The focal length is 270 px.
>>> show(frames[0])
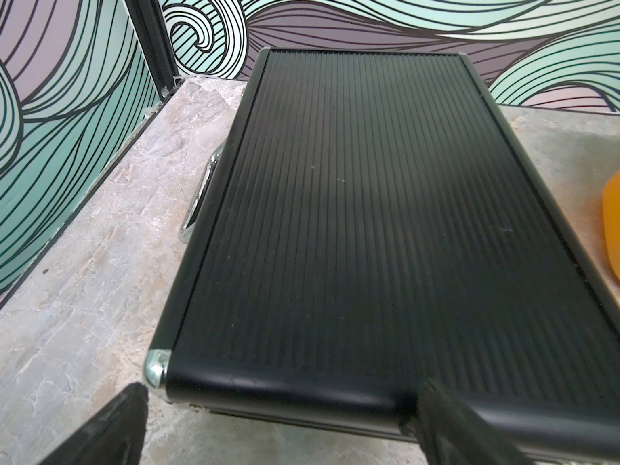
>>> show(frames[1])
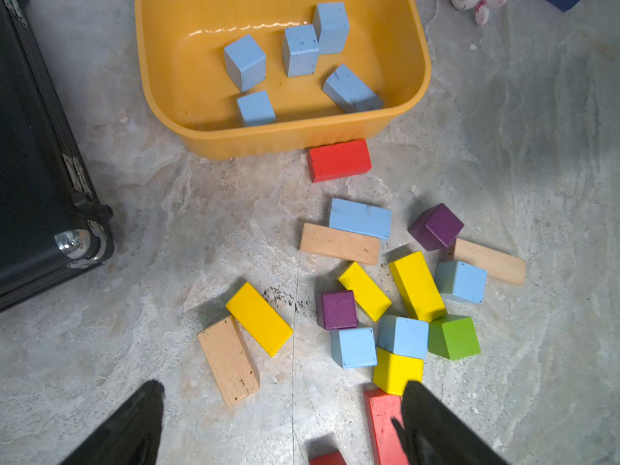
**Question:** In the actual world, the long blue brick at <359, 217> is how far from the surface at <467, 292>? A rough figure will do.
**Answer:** 11 cm

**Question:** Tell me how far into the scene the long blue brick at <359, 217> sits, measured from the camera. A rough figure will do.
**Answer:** 27 cm

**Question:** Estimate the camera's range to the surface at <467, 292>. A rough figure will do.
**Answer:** 26 cm

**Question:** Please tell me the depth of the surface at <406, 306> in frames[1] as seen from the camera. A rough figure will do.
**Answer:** 28 cm

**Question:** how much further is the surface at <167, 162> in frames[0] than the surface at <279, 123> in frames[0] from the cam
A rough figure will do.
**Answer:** 7 cm

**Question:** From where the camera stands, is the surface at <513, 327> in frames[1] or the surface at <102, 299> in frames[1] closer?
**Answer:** the surface at <102, 299> in frames[1]

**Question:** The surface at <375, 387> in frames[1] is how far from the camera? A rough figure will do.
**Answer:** 26 cm

